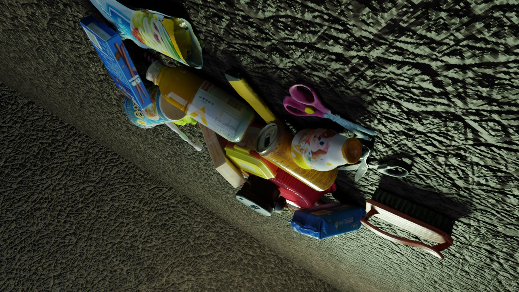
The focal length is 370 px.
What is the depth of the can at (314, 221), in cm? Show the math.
Edge pixels: (288, 222), (336, 204)
Actual size across the line of sight ~ 12.5 cm
Size in pixels = sqrt((336 - 288)**2 + (222 - 204)**2) = 51 px
Depth = focal length * actual size / size in pixels = 370 * 12.5 / 51 = 90.7 cm
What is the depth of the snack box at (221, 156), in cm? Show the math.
Edge pixels: (207, 127), (236, 188)
Actual size across the line of sight ~ 13.2 cm
Size in pixels = sqrt((236 - 207)**2 + (188 - 127)**2) = 68 px
Depth = focal length * actual size / size in pixels = 370 * 13.2 / 68 = 71.8 cm
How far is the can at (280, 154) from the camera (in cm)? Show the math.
Edge pixels: (259, 131), (330, 186)
Actual size across the line of sight ~ 14.9 cm
Size in pixels = sqrt((330 - 259)**2 + (186 - 131)**2) = 90 px
Depth = focal length * actual size / size in pixels = 370 * 14.9 / 90 = 61.3 cm
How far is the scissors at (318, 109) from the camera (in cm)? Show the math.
Edge pixels: (288, 91), (376, 135)
Actual size across the line of sight ~ 12.9 cm
Size in pixels = sqrt((376 - 288)**2 + (135 - 91)**2) = 98 px
Depth = focal length * actual size / size in pixels = 370 * 12.9 / 98 = 48.7 cm
